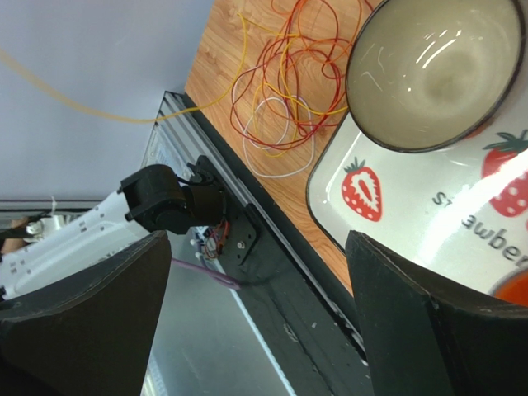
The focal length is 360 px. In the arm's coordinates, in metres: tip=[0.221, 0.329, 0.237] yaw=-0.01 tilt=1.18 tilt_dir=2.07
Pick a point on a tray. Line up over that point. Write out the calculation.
Tray: pixel (473, 220)
Going straight down, the gripper lands at: (467, 226)
Error right in the image ~ 0.004 m
Error up in the image ~ 0.005 m
Image right, in the arm's axes = (cos(yaw), sin(yaw)) = (cos(-0.01), sin(-0.01)) = (1.000, -0.010)
Image up, in the arm's axes = (-sin(yaw), cos(yaw)) = (0.010, 1.000)
Move = error right * image right + error up * image up = 0.004 * (1.000, -0.010) + 0.005 * (0.010, 1.000) = (0.004, 0.005) m
Target = tip + move = (0.221, 0.329) + (0.004, 0.005) = (0.225, 0.334) m
Length of the move = sqrt(0.004**2 + 0.005**2) = 0.006 m
Lined up to begin with (within 0.02 m)? 0.006 < 0.02, so yes
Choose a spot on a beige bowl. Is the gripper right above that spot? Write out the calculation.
Beige bowl: pixel (435, 59)
Going straight down, the gripper lands at: (467, 226)
Error right in the image ~ -0.012 m
Error up in the image ~ 0.141 m
Image right, in the arm's axes = (cos(yaw), sin(yaw)) = (cos(-0.01), sin(-0.01)) = (1.000, -0.010)
Image up, in the arm's axes = (-sin(yaw), cos(yaw)) = (0.010, 1.000)
Move = error right * image right + error up * image up = -0.012 * (1.000, -0.010) + 0.141 * (0.010, 1.000) = (-0.011, 0.141) m
Target = tip + move = (0.221, 0.329) + (-0.011, 0.141) = (0.210, 0.470) m
Length of the move = sqrt((-0.011)**2 + 0.141**2) = 0.141 m
Lined up (within 0.02 m)? 0.141 >= 0.02, so no
